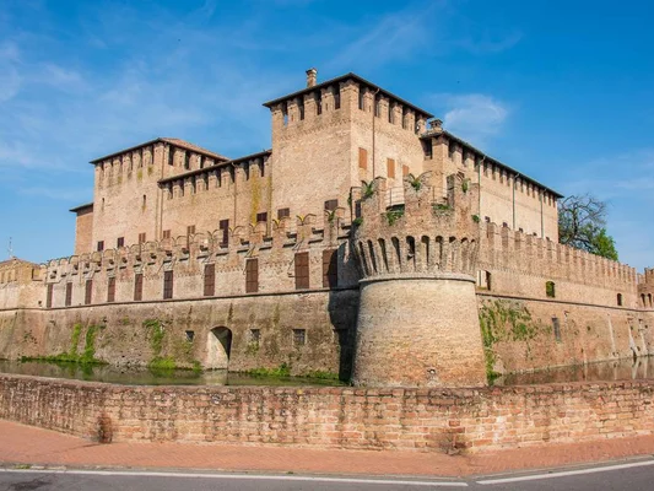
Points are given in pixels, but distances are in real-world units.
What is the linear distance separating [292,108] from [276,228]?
9.26 metres

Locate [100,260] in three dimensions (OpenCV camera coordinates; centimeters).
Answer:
(-1491, 100, 4088)

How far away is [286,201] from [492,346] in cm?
1464

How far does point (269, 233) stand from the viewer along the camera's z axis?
35663 millimetres

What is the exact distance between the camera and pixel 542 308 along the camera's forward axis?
107 feet

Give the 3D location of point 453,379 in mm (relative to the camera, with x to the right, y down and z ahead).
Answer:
(4115, 4373, 20035)

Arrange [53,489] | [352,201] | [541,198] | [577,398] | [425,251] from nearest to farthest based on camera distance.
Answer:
[53,489] < [577,398] < [425,251] < [352,201] < [541,198]

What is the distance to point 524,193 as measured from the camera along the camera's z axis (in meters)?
45.0

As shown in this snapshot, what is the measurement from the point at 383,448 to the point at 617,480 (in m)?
3.94

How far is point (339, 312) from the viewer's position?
85.4 feet

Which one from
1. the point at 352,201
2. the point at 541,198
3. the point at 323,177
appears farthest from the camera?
the point at 541,198

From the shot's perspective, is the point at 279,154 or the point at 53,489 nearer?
the point at 53,489

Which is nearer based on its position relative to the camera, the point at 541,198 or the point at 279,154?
the point at 279,154

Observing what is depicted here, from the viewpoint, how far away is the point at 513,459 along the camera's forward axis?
10636 mm

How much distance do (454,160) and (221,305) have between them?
16273 mm

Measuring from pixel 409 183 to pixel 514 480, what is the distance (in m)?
13.1

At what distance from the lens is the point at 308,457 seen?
11.0 m

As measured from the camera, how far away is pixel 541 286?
3347 cm

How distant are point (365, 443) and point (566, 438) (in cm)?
386

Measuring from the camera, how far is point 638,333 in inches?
1770

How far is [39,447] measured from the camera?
40.8 ft

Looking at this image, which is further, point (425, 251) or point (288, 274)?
point (288, 274)

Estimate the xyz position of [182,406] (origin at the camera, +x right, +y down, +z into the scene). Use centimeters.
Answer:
(-288, 321, 1233)
